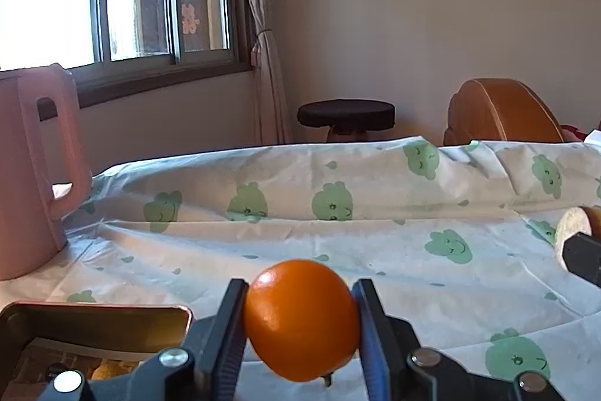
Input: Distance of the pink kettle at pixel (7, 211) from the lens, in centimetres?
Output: 28 cm
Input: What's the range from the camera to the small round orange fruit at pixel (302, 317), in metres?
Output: 0.09 m
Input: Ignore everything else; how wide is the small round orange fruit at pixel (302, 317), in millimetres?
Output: 32 mm
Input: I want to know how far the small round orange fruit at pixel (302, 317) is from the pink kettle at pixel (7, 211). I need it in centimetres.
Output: 35 cm
